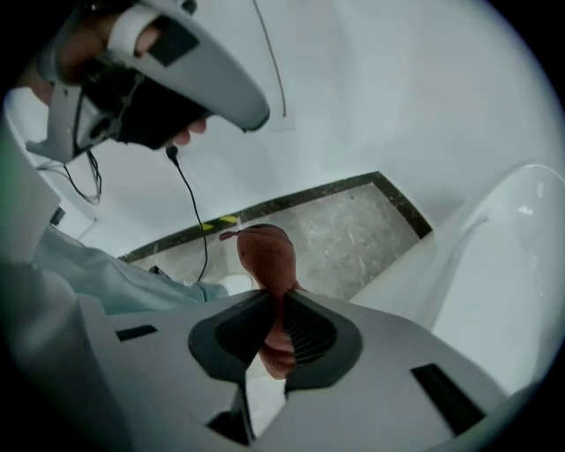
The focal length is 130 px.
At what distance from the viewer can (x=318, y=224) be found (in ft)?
1.95

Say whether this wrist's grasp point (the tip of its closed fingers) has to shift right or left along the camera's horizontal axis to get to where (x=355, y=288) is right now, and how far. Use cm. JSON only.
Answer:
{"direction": "right", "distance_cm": 27.6}

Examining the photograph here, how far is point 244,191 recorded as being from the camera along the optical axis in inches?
19.40

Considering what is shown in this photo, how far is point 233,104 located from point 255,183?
43.5 centimetres

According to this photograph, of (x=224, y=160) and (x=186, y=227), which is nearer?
(x=224, y=160)

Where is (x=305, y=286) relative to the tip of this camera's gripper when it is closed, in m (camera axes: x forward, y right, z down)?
(0.348, 0.088, 0.172)

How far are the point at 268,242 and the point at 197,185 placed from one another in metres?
0.42

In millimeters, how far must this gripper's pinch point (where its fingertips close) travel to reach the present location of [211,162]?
415

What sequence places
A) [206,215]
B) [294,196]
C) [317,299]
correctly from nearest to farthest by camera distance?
[317,299] → [206,215] → [294,196]

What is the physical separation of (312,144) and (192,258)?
0.69 m

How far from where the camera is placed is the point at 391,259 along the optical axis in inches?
19.00

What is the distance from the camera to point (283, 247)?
116 millimetres

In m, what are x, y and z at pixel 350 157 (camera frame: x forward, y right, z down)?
(0.558, 0.322, -0.322)

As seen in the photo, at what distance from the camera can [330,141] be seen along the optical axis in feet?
1.51

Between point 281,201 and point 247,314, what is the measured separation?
544 mm

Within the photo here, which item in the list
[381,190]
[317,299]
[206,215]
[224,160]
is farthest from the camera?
[381,190]

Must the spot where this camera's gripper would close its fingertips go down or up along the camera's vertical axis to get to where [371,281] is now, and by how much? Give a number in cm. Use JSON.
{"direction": "down", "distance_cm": 17.0}

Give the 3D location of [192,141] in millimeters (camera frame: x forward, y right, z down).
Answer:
(291, -252, -231)

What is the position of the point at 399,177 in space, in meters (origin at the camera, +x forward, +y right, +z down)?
(0.554, 0.617, -0.250)

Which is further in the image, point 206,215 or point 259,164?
point 206,215

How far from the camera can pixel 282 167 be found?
0.48 m

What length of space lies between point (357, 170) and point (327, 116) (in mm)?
372

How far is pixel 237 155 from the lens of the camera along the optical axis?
1.242ft

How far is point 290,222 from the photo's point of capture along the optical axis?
1.997 feet

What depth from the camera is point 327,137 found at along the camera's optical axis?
43.9cm

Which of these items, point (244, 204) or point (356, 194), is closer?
point (244, 204)

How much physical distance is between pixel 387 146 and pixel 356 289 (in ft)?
2.41
